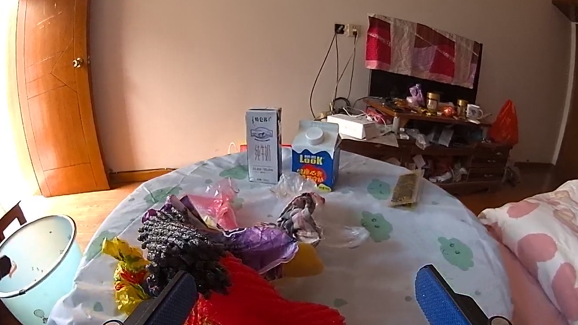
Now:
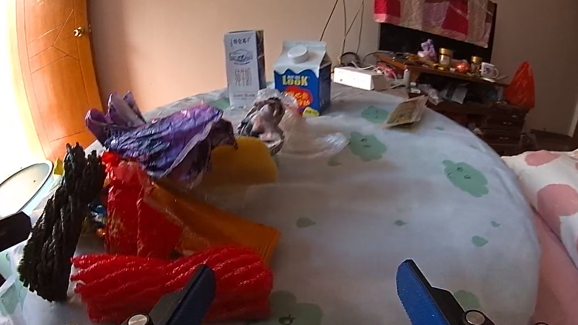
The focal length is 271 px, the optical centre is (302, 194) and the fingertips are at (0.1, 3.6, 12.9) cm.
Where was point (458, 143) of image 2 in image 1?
[450, 218]
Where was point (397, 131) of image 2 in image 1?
[400, 209]
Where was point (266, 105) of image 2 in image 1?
[305, 206]
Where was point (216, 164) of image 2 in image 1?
[284, 270]
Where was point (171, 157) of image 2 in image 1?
[253, 270]
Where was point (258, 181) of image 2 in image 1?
[308, 274]
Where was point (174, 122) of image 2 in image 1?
[251, 241]
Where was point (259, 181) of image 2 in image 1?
[309, 274]
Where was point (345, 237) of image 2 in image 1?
[370, 313]
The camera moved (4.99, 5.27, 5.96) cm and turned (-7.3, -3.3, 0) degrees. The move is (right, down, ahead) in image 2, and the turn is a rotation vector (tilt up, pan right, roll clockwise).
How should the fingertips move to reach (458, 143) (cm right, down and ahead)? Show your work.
In image 1: (450, 218)
Lens distortion: too large to triangulate
Depth ≈ 29.1 cm
Right of the camera ≈ 19.2 cm
Down from the camera ≈ -6.2 cm
From the fingertips = (right, down, depth) - fingertips = (19.2, -6.2, 29.1) - (0.1, 3.6, 12.9) = (19.1, -9.8, 16.2) cm
Is that point where the fingertips would close? no
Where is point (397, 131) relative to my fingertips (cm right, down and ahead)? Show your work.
In image 1: (400, 209)
Lens distortion: too large to triangulate
Depth ≈ 32.3 cm
Right of the camera ≈ 12.1 cm
Down from the camera ≈ -8.0 cm
From the fingertips = (right, down, depth) - fingertips = (12.1, -8.0, 32.3) - (0.1, 3.6, 12.9) = (12.0, -11.6, 19.4) cm
Is that point where the fingertips would close? no
